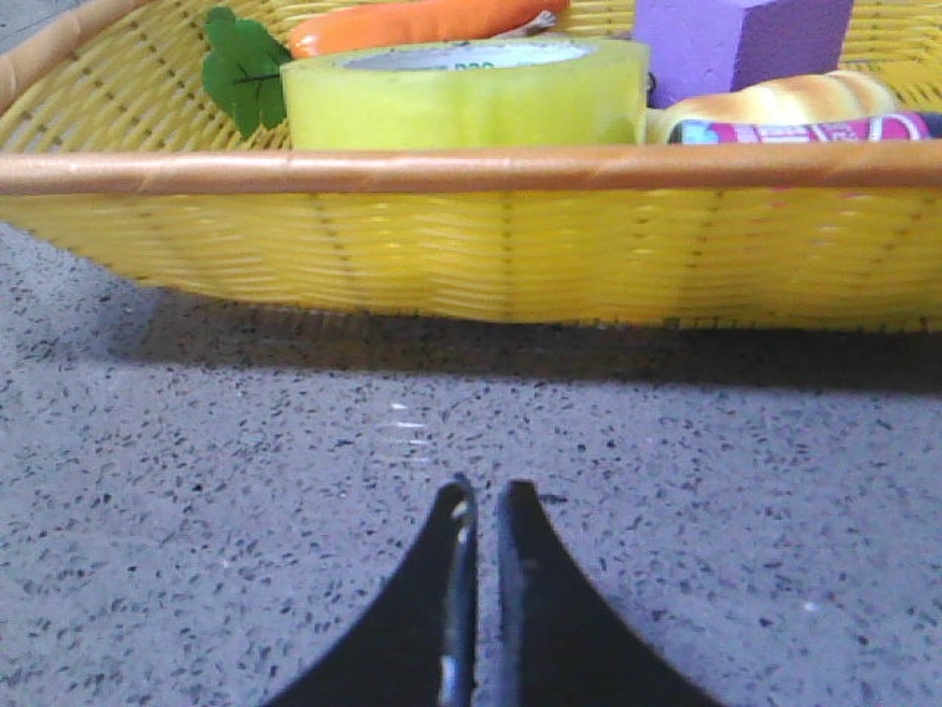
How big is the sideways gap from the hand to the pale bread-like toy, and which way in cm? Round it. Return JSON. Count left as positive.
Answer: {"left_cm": -10}
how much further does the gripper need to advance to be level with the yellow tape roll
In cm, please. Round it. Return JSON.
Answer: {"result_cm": 9}
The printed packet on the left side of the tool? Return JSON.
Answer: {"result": false}
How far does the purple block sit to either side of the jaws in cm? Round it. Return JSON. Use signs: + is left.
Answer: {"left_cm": -10}
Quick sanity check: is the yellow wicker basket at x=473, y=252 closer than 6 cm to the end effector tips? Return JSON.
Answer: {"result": false}
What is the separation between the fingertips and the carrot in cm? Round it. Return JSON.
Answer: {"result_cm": 28}
